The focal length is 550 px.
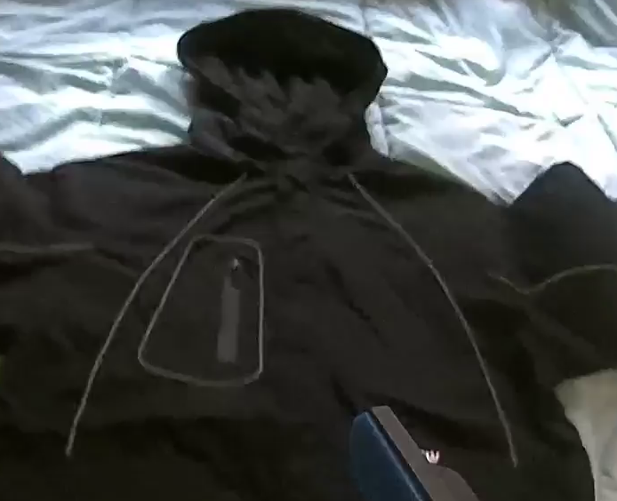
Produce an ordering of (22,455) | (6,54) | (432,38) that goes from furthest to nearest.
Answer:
(432,38) > (6,54) > (22,455)

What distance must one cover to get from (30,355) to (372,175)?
1.366 ft

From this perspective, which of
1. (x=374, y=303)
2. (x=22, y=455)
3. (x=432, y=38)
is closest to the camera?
(x=22, y=455)

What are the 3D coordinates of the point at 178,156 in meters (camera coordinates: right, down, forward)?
(-0.144, -0.106, 0.598)

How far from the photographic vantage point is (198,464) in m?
0.40

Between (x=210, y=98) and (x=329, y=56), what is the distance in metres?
0.17

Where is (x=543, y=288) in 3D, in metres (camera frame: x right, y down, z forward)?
(0.247, 0.037, 0.535)

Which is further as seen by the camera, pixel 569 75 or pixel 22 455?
pixel 569 75

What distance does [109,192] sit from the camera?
0.55m

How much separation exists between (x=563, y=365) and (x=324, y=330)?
24.3 centimetres

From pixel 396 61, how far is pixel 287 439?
588 millimetres

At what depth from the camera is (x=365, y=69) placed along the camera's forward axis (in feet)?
2.24

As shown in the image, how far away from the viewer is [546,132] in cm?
75.9

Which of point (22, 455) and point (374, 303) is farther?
point (374, 303)

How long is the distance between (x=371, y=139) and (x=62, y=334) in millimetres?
447

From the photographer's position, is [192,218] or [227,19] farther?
[227,19]

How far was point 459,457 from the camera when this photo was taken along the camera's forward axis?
0.44m

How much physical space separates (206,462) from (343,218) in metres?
0.30

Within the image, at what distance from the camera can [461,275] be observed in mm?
566

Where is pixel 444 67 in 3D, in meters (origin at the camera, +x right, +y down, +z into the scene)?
(0.223, -0.278, 0.808)

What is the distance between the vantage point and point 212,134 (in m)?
0.62

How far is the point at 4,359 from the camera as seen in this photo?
40.3 cm

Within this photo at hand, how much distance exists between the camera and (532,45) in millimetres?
879
